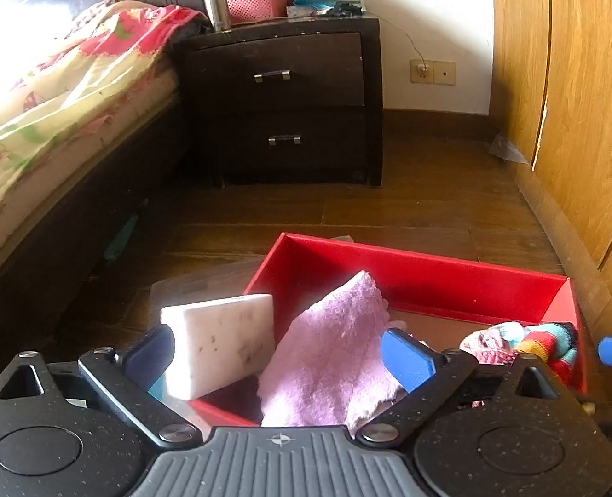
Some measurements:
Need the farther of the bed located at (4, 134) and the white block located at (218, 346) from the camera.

the bed

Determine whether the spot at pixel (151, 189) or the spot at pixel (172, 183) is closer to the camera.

the spot at pixel (151, 189)

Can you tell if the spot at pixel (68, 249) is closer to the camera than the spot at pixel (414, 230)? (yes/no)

yes

